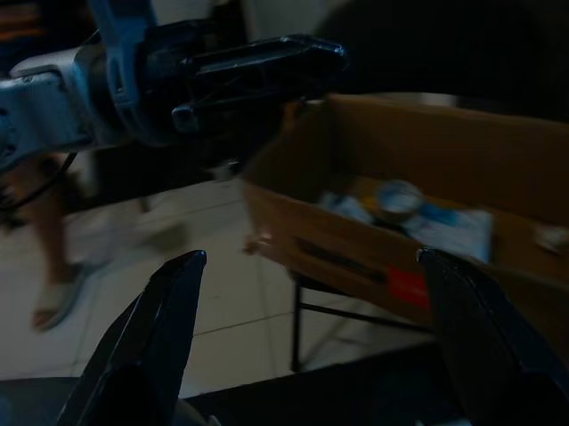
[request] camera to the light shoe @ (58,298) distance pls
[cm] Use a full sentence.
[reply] The depth of the light shoe @ (58,298) is 107.9 cm.
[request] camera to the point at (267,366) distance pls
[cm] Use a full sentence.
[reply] The depth of the point at (267,366) is 83.2 cm.
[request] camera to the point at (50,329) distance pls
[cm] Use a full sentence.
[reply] The depth of the point at (50,329) is 103.2 cm.
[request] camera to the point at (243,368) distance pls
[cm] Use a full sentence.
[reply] The depth of the point at (243,368) is 83.9 cm.
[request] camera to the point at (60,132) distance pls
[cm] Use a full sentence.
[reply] The depth of the point at (60,132) is 20.0 cm.
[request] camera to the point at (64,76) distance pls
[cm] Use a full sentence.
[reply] The depth of the point at (64,76) is 18.4 cm.
